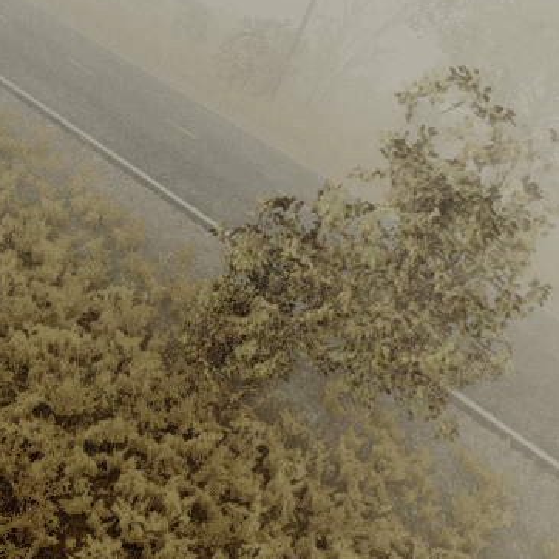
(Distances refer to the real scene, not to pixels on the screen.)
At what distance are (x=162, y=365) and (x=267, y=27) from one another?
21.4 metres

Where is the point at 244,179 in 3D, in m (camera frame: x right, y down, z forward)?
(-1.11, -3.23, 15.34)

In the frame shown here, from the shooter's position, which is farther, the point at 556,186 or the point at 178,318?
the point at 556,186

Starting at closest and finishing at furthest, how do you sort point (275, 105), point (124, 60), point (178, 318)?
1. point (178, 318)
2. point (124, 60)
3. point (275, 105)

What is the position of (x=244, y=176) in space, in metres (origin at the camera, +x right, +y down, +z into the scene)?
(-1.13, -3.37, 15.52)

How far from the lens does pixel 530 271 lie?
19.2m

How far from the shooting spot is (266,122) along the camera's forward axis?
21468 millimetres

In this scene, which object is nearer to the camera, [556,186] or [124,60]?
[556,186]

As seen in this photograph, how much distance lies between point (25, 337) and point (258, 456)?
4.03 metres

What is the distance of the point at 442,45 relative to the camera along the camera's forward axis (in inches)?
733

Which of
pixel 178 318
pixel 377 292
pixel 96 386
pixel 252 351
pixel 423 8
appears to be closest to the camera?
pixel 252 351

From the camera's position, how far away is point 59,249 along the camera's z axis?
31.4 feet

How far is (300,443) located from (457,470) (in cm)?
315

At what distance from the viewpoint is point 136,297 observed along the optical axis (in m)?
9.88

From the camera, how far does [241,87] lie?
2426 centimetres

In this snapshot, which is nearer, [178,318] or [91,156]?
[178,318]

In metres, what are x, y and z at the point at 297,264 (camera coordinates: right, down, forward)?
(0.24, -0.25, 6.96)

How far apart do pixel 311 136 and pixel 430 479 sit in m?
16.0

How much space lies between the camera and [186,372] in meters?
9.03

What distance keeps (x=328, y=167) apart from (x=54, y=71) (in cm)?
1095

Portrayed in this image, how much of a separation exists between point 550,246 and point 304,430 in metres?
19.5

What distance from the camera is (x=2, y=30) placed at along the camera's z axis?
1733 cm

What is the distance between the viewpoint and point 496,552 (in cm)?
886
